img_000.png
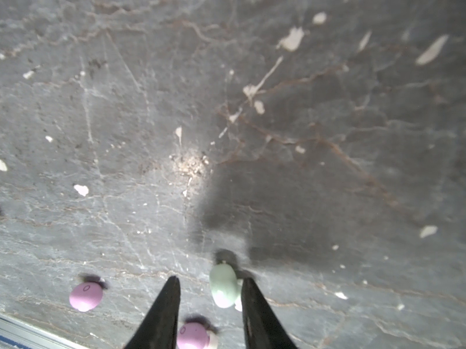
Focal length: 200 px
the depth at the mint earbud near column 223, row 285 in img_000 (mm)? It's roughly 100 millimeters from the lens.
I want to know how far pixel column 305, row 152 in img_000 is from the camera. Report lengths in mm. Somewhere near 76 millimeters.
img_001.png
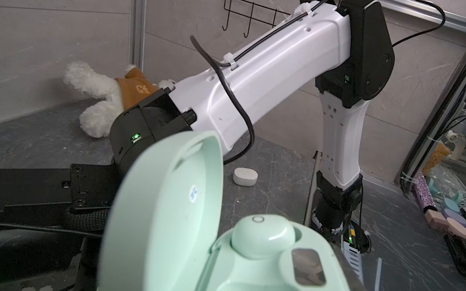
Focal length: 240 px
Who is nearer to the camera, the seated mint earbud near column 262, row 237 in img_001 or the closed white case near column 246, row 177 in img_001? The seated mint earbud is nearer the lens.
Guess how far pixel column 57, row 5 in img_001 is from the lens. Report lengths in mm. That's 662 millimeters.
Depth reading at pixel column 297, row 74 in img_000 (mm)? It's 66 millimeters away.
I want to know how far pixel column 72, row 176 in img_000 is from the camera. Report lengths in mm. I'd estimate 93 millimeters.
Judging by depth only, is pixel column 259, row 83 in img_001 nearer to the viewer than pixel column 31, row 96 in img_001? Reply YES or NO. YES
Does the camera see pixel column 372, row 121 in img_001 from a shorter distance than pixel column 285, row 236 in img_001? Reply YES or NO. NO
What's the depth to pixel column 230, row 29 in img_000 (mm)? 62 millimeters, roughly.
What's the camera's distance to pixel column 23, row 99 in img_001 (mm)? Roughly 691 millimeters from the viewpoint.
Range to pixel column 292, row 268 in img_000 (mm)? About 103 millimeters from the camera.
